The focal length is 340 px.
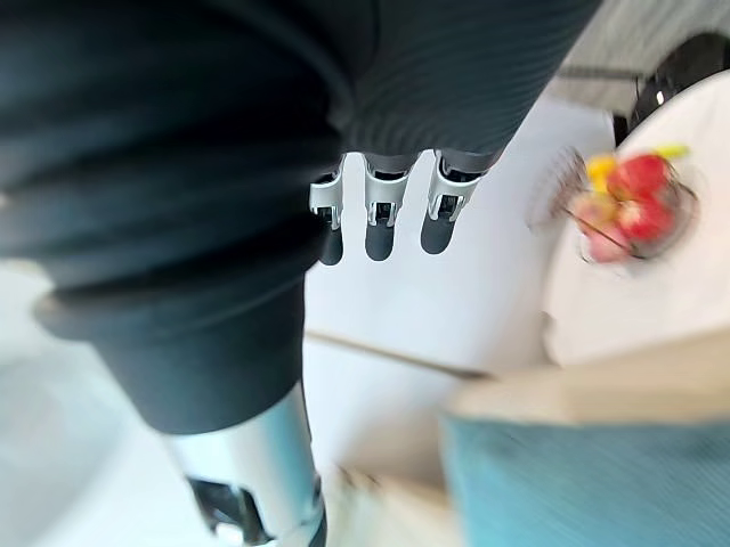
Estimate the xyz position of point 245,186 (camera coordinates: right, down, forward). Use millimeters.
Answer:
(-16, -15, 50)

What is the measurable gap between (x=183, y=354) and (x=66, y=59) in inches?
1.74

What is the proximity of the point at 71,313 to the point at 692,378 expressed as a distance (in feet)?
1.11

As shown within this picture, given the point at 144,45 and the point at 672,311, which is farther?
the point at 672,311

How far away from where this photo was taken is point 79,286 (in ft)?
0.17

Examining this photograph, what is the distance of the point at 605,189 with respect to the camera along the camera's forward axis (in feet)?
1.99

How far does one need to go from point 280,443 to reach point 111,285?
0.05m

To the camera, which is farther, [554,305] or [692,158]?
[554,305]

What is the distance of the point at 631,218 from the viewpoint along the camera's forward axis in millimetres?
561

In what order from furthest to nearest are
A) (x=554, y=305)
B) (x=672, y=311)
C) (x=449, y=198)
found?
1. (x=554, y=305)
2. (x=672, y=311)
3. (x=449, y=198)

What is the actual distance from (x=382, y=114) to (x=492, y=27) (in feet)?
0.08

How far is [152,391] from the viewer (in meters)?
0.06

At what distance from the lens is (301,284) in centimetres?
7.3

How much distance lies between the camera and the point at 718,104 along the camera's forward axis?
489 mm

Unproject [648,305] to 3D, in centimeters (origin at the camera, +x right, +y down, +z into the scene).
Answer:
(45.6, 3.0, 53.7)

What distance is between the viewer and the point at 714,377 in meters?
0.22

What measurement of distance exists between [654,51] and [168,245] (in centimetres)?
133.8

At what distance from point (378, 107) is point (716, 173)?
65.8 centimetres

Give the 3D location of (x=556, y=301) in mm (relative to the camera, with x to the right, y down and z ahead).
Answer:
(472, 34, 818)

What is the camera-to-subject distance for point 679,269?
0.50m

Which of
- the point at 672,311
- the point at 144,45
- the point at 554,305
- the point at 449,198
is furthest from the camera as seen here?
the point at 554,305

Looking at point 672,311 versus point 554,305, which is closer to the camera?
point 672,311

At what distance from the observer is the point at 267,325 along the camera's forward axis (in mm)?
67
